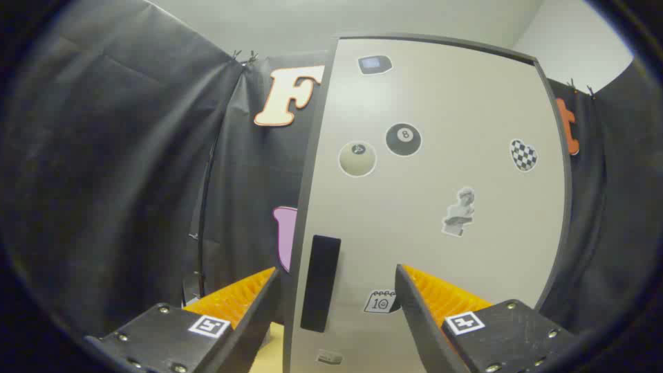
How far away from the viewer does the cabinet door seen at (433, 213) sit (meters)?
~0.226 m
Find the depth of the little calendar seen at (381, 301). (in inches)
~8.5 in
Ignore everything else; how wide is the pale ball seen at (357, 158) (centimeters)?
~4.2 cm
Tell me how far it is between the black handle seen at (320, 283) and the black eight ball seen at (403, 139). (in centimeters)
~20.8 cm
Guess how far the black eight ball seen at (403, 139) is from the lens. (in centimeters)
~24.7 cm
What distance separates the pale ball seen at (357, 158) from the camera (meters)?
~0.254 m
